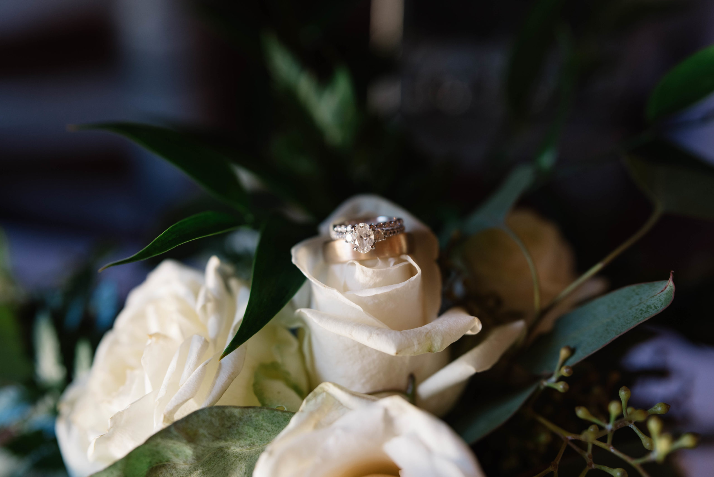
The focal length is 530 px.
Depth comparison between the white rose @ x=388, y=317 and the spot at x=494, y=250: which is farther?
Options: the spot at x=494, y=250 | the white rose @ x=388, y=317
the spot at x=494, y=250

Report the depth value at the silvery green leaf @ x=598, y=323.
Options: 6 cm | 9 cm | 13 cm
13 cm

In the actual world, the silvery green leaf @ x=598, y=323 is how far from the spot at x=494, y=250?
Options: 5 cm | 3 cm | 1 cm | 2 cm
5 cm

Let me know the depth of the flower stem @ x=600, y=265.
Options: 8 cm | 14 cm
14 cm

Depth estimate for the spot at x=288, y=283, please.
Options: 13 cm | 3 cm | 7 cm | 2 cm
13 cm

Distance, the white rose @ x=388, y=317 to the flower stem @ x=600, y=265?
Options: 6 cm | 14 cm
6 cm

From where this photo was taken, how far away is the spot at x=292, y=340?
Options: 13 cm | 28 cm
13 cm

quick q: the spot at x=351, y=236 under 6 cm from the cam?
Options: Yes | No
No

